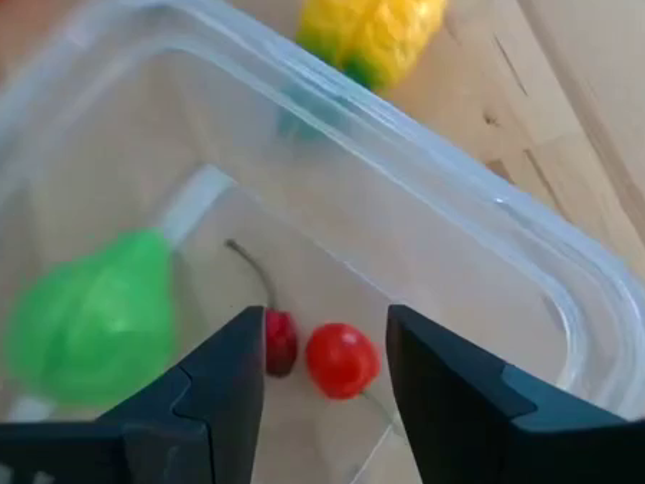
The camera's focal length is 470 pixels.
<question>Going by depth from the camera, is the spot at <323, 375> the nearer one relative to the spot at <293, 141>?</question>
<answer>Yes</answer>
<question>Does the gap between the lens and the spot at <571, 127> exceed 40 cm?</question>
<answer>No</answer>
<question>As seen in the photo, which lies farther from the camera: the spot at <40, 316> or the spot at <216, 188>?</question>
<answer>spot at <216, 188></answer>
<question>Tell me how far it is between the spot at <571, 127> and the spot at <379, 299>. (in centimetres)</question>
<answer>10.8</answer>
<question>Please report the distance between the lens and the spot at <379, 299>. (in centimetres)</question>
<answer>18.0</answer>
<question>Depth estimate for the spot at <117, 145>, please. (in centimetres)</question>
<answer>18.7</answer>
